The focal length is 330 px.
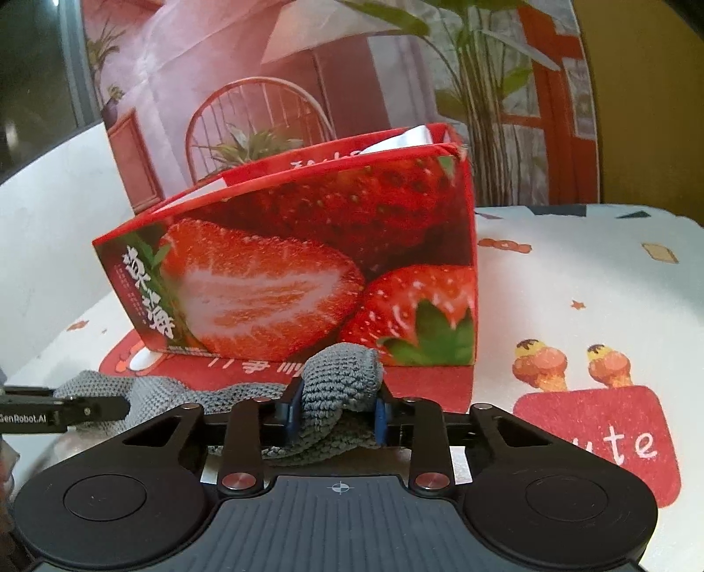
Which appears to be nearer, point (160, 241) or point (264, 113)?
point (160, 241)

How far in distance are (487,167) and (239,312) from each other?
0.51 metres

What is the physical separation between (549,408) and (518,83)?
21.06 inches

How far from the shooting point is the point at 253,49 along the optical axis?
508mm

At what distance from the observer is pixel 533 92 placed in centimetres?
39.3

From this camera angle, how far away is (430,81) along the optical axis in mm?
458

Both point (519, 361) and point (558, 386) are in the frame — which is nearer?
point (558, 386)

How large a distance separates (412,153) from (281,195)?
69mm

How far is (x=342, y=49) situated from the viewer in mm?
466

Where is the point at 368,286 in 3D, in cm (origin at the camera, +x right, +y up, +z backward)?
(1.6, 1.1, -17.5)

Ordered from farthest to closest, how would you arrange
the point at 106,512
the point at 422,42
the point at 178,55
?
1. the point at 178,55
2. the point at 422,42
3. the point at 106,512

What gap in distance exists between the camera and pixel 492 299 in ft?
0.78

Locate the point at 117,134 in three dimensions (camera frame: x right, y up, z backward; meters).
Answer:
(-0.676, 0.529, -0.734)

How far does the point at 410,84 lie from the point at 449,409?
1.801ft

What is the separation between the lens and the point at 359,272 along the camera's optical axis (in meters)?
0.17

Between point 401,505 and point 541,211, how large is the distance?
45.2 cm

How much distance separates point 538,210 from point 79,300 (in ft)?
4.68

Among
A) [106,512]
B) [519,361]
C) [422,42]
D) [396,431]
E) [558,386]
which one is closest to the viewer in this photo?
[106,512]

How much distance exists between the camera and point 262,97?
572mm

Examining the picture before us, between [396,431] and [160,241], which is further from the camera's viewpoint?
[160,241]

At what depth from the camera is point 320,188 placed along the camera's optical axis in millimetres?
151

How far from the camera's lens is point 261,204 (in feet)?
0.54

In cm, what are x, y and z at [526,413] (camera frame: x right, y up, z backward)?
(9.9, -5.6, -14.6)
